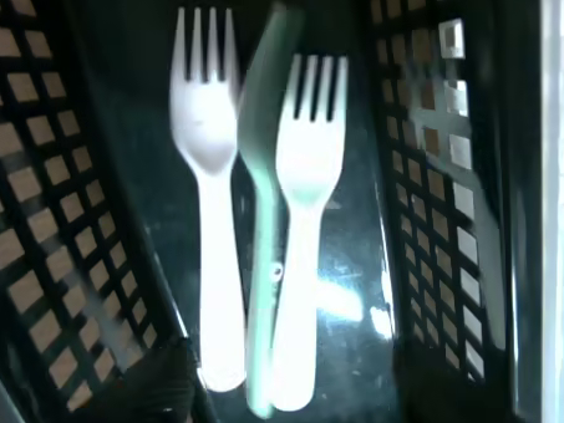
Measured at the fingertips, my distance to the black basket at (44,213) is 75mm.
